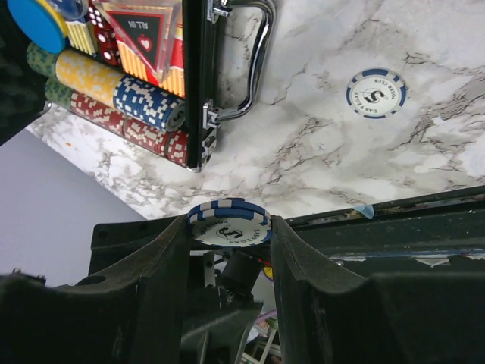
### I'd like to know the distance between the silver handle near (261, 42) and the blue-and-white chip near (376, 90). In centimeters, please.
8.9 cm

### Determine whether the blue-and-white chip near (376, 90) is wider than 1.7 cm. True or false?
True

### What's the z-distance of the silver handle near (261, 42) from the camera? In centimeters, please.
21.2 cm

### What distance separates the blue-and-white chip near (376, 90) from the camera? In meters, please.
0.211 m

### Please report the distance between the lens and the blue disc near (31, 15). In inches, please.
9.9 in

